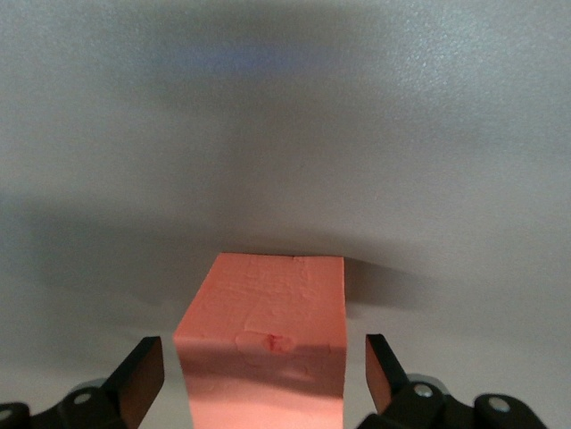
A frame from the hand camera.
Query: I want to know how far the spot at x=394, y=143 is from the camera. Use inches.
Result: 5.7 in
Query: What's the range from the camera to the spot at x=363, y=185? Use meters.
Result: 0.153 m
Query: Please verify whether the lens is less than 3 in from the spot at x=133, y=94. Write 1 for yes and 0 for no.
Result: 0
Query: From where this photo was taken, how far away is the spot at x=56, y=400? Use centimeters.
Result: 24.4 cm
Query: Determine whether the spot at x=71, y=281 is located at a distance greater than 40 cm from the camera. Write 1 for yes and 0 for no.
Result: 0
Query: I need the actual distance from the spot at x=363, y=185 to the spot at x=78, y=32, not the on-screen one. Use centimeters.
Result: 13.4 cm
